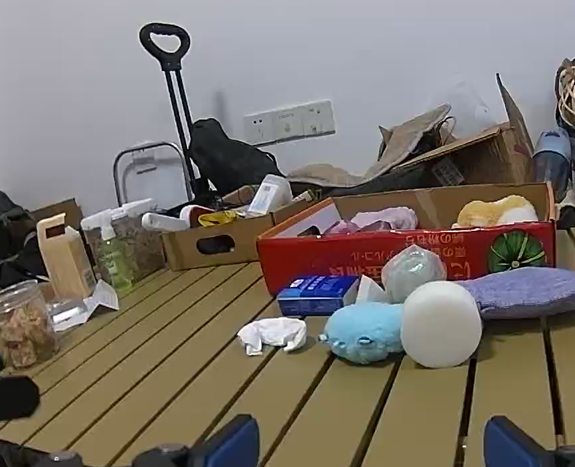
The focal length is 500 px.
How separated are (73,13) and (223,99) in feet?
2.366

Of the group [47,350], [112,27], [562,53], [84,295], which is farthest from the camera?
[112,27]

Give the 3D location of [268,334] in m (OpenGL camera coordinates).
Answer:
(-0.019, -0.092, -0.452)

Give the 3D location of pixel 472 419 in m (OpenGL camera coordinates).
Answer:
(0.113, -0.114, -0.277)

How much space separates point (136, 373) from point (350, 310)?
0.220 meters

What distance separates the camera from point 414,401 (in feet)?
1.032

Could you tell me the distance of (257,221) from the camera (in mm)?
754

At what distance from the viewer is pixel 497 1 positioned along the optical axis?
106.5cm

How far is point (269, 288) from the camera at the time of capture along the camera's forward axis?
0.588 meters

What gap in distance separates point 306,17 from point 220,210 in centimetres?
67.4

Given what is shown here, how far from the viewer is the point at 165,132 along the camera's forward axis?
59.39 inches

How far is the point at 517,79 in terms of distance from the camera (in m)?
1.096

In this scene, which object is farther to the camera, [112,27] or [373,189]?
[112,27]

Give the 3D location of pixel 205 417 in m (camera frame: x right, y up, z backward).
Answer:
(-0.065, -0.135, -0.355)

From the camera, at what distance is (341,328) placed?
39.4 centimetres

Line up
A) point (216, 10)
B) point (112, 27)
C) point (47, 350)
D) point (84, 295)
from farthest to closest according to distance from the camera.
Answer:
point (112, 27), point (216, 10), point (84, 295), point (47, 350)

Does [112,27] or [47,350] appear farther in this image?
[112,27]

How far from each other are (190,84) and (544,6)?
3.270 feet

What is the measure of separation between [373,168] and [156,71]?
917 millimetres

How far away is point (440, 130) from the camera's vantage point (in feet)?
3.382

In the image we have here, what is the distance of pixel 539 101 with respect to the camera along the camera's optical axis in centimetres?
108.6

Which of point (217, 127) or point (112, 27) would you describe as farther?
point (112, 27)

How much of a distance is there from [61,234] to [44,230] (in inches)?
1.56
